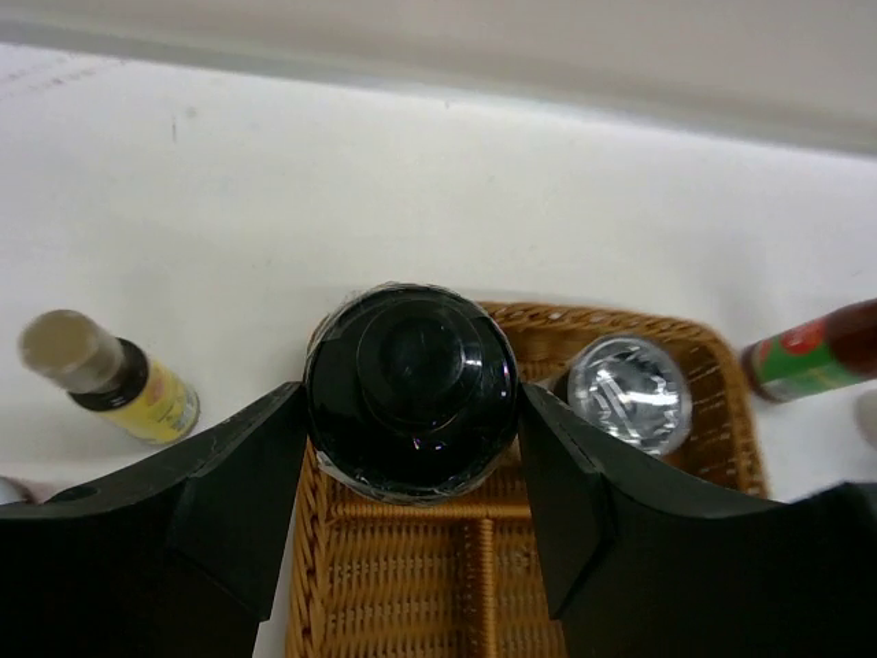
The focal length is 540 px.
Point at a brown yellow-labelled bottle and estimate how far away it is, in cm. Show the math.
Position in the image: (107, 376)
Edge pixels: (90, 410), (129, 341)
Size in the image = √((129 - 90)² + (410 - 341)²) = 79 px
True size ≈ 3.6 cm
Distance from the camera = focal length × true size / size in the image = 540 × 3.6 / 79 = 24.6 cm
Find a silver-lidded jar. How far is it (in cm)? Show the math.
Position in the image: (622, 384)
Edge pixels: (579, 354), (689, 428)
Size in the image = √((689 - 579)² + (428 - 354)²) = 133 px
True size ≈ 6.5 cm
Distance from the camera = focal length × true size / size in the image = 540 × 6.5 / 133 = 26.4 cm
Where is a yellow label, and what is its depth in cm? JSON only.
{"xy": [159, 417], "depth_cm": 28.8}
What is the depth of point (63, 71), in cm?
41.5
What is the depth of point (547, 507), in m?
0.117
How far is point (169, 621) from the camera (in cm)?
7.2
